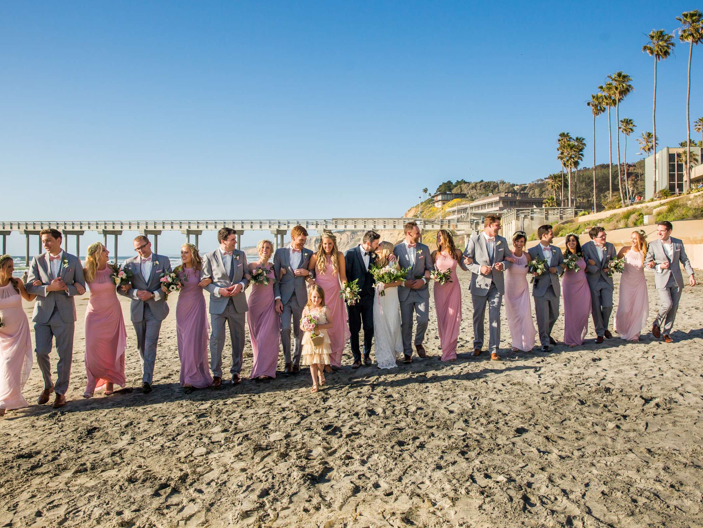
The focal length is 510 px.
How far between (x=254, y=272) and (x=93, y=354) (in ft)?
7.77

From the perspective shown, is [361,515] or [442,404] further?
[442,404]

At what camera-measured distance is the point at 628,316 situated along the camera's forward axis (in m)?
9.11

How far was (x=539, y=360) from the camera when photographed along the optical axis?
7.90 m

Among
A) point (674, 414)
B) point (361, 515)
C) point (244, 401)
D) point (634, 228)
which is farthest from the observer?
point (634, 228)

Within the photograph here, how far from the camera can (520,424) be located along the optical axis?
525cm

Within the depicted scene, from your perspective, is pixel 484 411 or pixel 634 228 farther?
pixel 634 228

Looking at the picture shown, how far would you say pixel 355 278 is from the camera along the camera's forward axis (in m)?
8.43

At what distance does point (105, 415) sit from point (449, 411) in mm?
4011

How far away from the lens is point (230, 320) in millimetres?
7333

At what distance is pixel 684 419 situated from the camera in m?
5.27

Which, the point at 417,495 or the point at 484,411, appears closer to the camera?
the point at 417,495

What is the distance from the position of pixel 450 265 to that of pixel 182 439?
4.87m

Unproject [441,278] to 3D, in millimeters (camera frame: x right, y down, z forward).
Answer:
(1456, 226, 8216)

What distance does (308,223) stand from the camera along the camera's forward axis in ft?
259

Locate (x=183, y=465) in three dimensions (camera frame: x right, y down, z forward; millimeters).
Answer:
(-1481, 1777, 4519)

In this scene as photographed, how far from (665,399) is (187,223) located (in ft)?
261

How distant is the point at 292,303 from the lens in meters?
7.75

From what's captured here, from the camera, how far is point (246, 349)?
32.2 feet

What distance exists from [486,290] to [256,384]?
3815mm

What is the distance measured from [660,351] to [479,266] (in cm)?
322

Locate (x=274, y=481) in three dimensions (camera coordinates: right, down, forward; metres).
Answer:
(-0.63, 1.76, 4.13)

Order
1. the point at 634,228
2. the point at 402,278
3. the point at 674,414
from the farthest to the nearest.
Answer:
the point at 634,228, the point at 402,278, the point at 674,414
